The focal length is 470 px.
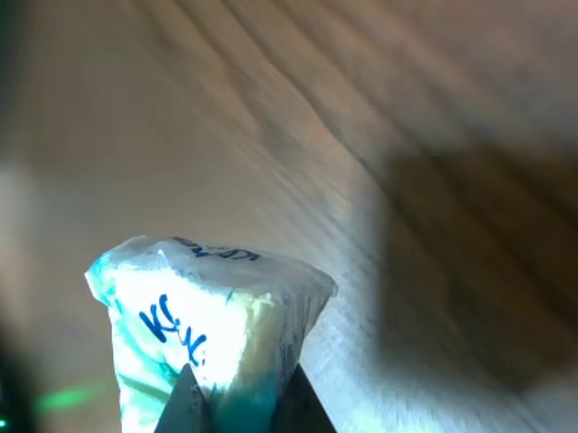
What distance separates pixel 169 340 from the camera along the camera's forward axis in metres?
0.089

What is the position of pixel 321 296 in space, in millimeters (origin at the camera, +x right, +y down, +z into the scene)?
(6, 16, 96)

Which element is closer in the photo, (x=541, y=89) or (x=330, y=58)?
(x=541, y=89)

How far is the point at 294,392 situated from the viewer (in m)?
0.077

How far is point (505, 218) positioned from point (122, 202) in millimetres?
182

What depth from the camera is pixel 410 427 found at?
133mm

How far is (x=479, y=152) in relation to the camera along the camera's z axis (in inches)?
4.51

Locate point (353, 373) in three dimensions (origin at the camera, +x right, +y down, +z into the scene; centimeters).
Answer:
(1.9, 4.8, 14.4)

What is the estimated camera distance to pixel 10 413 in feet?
1.363

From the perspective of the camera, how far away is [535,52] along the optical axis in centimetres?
10.5

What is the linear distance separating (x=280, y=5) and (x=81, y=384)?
27.6 cm

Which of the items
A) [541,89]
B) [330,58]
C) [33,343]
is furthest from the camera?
[33,343]

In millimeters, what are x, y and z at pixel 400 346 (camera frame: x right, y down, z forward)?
(30, 36, 133)

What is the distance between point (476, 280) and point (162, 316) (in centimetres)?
7.5

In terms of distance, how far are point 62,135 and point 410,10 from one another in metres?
0.234

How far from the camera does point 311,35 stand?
14.3cm

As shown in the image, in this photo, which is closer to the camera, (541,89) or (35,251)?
(541,89)

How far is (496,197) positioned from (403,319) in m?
0.041

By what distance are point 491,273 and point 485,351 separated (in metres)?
0.019

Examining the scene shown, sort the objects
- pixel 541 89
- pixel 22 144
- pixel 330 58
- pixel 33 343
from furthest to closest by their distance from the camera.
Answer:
pixel 33 343 → pixel 22 144 → pixel 330 58 → pixel 541 89

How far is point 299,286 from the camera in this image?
0.087 meters

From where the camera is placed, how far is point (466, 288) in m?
0.119

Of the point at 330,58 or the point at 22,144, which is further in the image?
the point at 22,144
